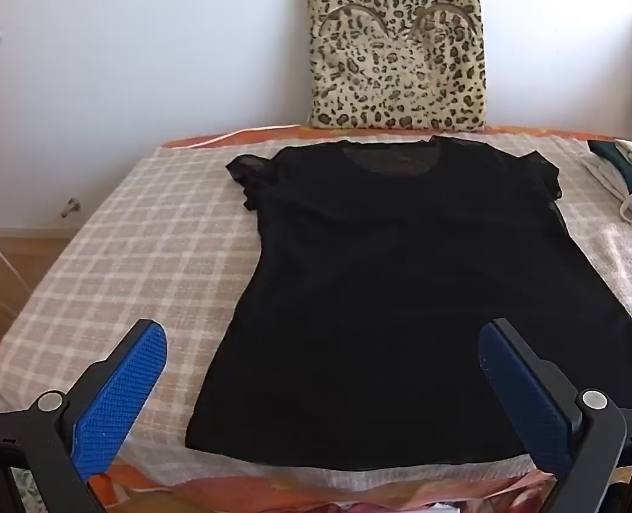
Quick one: depth of the thin black short-sleeved shirt at (x=390, y=295) in meters?
Answer: Estimated at 0.356 meters.
What is the true 3D distance from the spot at (x=175, y=74) to the thin black short-sleeved shirt at (x=390, y=295) in meters?
Answer: approx 0.709 meters
Depth to the spot at (x=253, y=231), please. Use meters.
Answer: About 0.465 meters from the camera.
Checking: how far is the spot at (x=406, y=460) from my camera right now in meters?
Answer: Roughly 0.237 meters.
From where this photo was taken, how far away is the spot at (x=175, y=74) in meters?
Answer: It's about 0.739 meters away.
depth of the spot at (x=601, y=325)
Use meters.
Answer: Somewhere near 0.278 meters.
Let me know whether the spot at (x=545, y=201) is farther from the camera than 0.8 meters. Answer yes or no.
Answer: no
